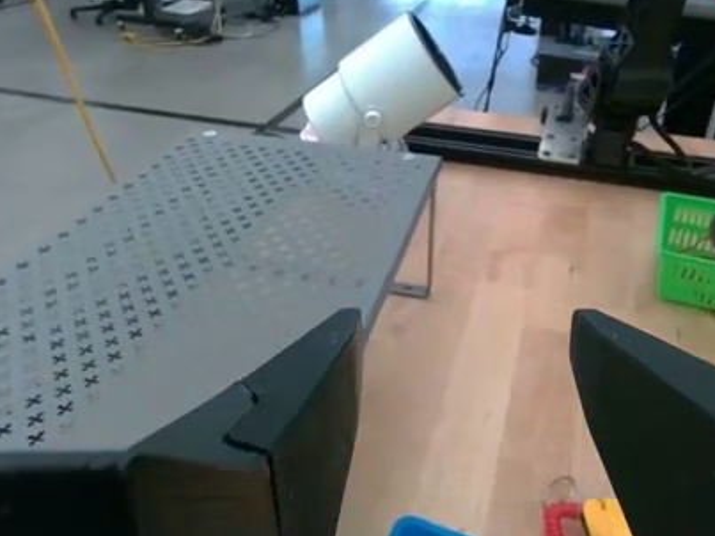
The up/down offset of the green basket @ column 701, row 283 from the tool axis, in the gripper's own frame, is 6.2 inches down.
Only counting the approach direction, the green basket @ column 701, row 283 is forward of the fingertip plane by 13.8 inches.
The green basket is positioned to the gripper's right.
